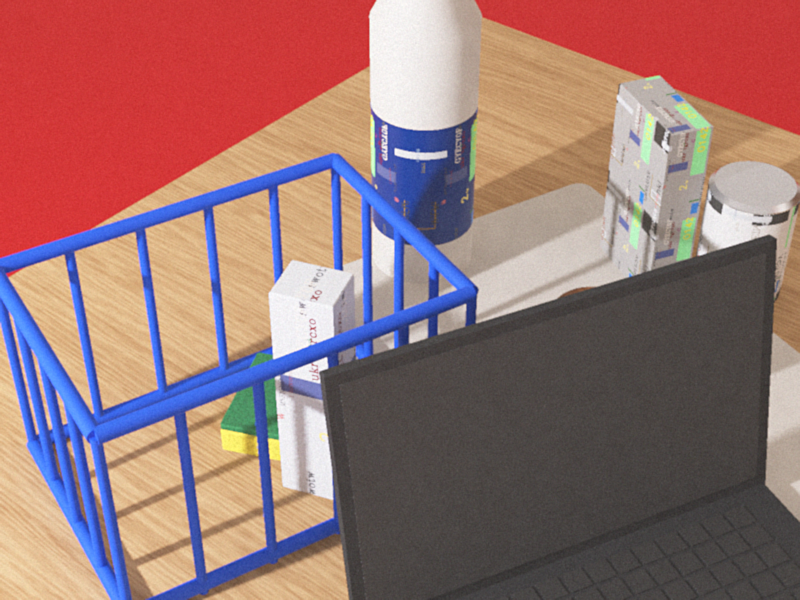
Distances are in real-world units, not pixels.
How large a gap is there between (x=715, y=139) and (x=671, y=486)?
528 millimetres

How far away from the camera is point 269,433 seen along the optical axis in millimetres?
1008

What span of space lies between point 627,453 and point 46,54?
2652 mm

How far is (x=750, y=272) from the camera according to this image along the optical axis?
90.2cm

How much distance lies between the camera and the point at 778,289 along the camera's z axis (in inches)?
45.61

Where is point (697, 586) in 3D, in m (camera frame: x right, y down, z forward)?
(0.198, 0.191, 0.917)

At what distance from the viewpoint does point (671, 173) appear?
109.1cm

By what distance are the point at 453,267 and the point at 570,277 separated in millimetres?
302

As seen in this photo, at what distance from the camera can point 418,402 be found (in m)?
0.830

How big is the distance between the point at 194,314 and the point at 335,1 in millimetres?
2465

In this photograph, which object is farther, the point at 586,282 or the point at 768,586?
the point at 586,282

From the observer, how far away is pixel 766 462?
0.984 m

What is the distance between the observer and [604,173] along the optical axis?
1327 millimetres

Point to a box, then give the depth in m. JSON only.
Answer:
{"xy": [654, 177], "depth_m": 1.107}

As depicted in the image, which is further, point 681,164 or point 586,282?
point 586,282

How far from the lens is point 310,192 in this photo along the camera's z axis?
130.1 centimetres

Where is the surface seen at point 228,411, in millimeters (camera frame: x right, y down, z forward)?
(-128, 83, 1026)
